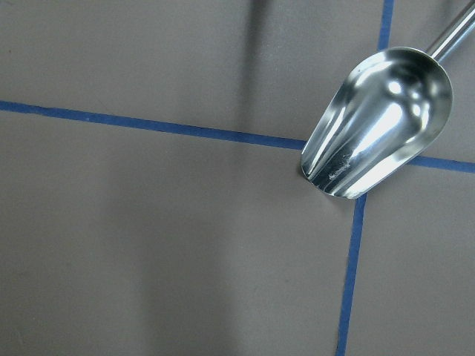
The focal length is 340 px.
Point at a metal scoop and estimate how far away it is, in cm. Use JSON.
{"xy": [388, 111], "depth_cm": 32.0}
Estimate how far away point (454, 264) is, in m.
0.343
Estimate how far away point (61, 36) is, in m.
0.355
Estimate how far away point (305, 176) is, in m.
0.348
